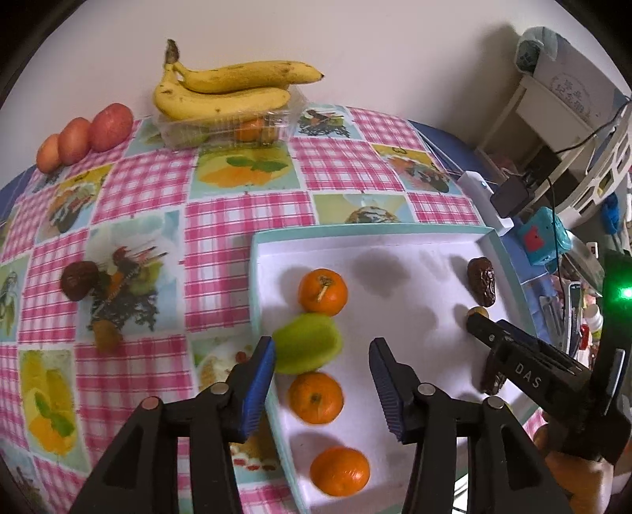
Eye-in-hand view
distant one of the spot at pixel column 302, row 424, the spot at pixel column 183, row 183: the spot at pixel column 183, row 183
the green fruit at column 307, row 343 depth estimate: 14.6 centimeters
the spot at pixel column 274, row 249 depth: 19.9 centimeters
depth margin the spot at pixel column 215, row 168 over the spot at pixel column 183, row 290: 5.8 centimeters
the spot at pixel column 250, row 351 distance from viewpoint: 17.0 centimeters
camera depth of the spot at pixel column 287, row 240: 19.5 centimeters
